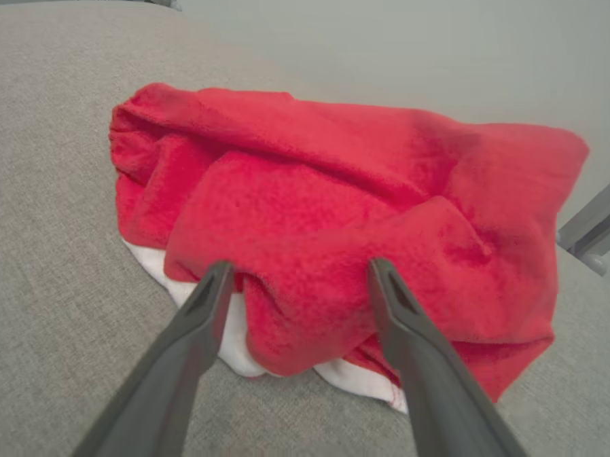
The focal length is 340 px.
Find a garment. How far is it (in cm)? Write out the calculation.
Location: (337, 213)
Opposite edges: (116, 222), (558, 280)
Size in the image = √((558 − 116)² + (280 − 222)²) = 446 px
Physical size ≈ 18.3 cm
Depth = focal length × physical size / size in the image = 340 × 18.3 / 446 = 14.0 cm
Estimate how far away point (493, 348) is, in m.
0.122
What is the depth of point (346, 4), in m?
0.553
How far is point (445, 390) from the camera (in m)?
0.063
